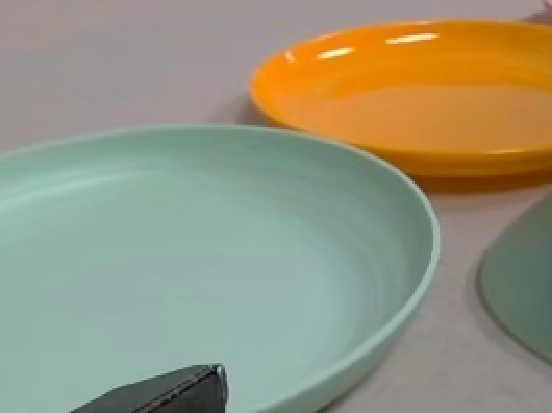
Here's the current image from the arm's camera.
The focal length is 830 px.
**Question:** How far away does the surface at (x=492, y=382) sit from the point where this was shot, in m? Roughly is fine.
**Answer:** Approx. 0.20 meters.

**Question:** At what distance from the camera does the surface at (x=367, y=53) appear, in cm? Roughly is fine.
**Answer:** Approx. 42 centimeters.

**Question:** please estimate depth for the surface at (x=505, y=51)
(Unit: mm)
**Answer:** Approx. 418 millimeters.

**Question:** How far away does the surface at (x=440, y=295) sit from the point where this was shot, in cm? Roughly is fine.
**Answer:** Approx. 24 centimeters.

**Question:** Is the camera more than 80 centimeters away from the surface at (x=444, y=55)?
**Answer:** No.

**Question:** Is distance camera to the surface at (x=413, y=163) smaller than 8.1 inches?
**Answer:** No.

